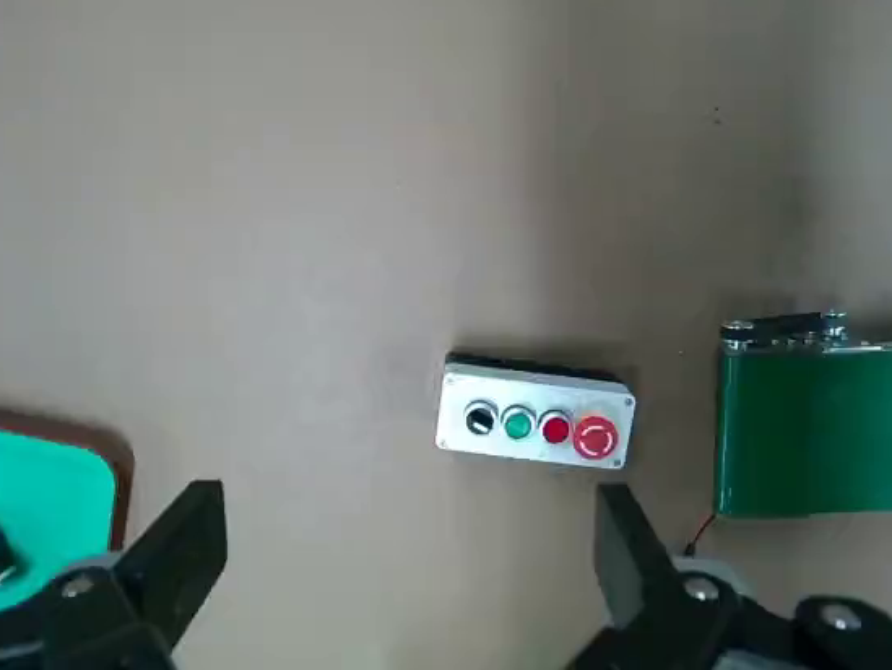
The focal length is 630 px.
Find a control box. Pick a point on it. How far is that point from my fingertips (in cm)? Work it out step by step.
Where the fingertips would meet: pixel (414, 493), depth ≈ 15.6 cm
Control box: pixel (501, 408), depth ≈ 55.5 cm
Ahead = object depth - fingertip depth = 55.5 - 15.6 = 39.9 cm
Right of the fingertips ≈ 5.5 cm
Down from the fingertips ≈ 5.5 cm
Distance = √(ahead² + right² + down²) = √(39.9² + 5.5² + 5.5²) = 40.7 cm
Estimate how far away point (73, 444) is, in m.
0.634
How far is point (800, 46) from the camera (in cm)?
56.5
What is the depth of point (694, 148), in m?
0.582
